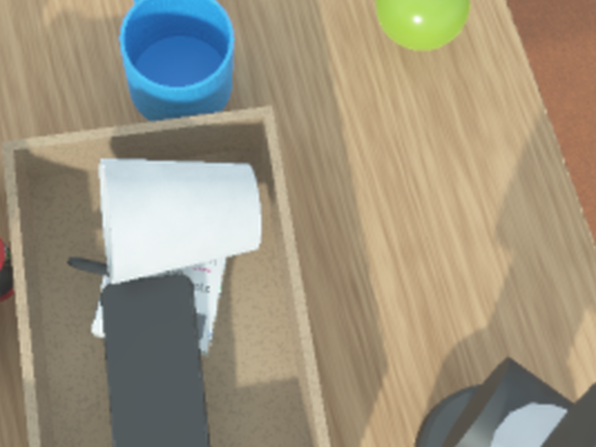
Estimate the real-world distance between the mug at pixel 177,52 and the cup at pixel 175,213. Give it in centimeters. approximately 19.5 cm
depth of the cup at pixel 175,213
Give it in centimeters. approximately 76.3 cm
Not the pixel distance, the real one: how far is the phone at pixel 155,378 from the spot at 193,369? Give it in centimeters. approximately 2.8 cm
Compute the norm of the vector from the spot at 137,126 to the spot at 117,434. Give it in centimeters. approximately 22.2 cm
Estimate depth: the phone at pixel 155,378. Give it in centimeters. approximately 80.0 cm
